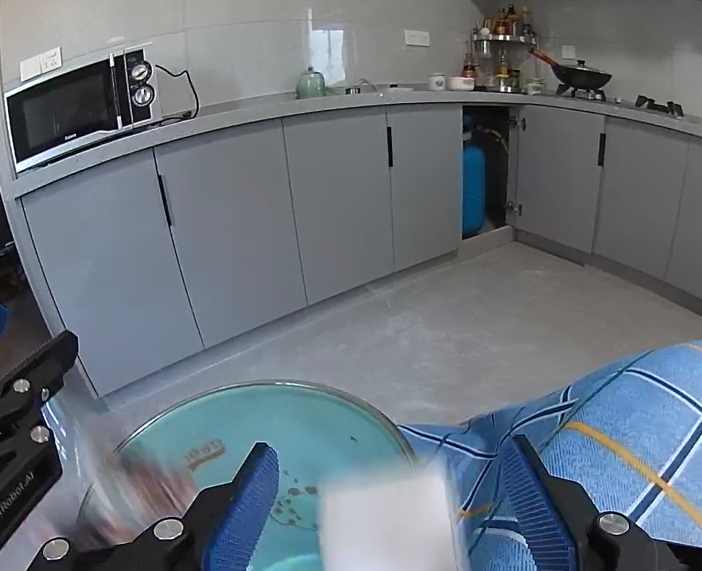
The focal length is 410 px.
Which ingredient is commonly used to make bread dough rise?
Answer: Yeast.
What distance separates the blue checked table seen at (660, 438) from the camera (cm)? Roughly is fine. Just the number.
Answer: 19
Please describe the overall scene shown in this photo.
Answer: The photo shows a kitchen with grey cabinets running along the walls beneath a pale, tiled backsplash, with various kitchen items on the counter. In the foreground, black gripper parts with blue ridged pads are positioned near a round teal surface, a blurred white object and a blue checked cloth.
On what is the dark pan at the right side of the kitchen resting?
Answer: The dark pan is resting on the stove.
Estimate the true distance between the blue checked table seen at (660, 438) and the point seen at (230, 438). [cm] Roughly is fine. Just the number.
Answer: 31
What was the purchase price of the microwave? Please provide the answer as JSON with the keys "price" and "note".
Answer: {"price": null, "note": "The purchase price cannot be determined from the photo."}
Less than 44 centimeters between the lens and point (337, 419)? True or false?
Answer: True.
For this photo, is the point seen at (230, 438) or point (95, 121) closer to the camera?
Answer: point seen at (230, 438)
